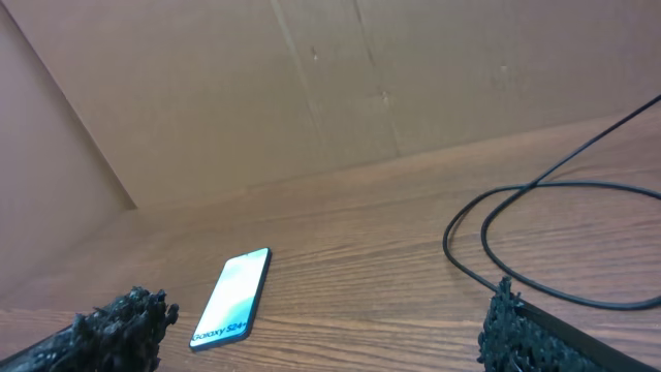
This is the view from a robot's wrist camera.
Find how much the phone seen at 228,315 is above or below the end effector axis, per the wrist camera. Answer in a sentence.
On the wrist cam picture, the phone seen at 228,315 is away from where the fingers aim, vertically, by 9.3 inches down.
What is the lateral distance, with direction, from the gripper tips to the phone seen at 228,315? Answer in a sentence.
The horizontal offset in the image from the tool tip to the phone seen at 228,315 is 4.7 inches to the left.
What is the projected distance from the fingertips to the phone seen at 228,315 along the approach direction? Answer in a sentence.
The forward distance from the fingertips along the approach axis to the phone seen at 228,315 is 8.9 inches.
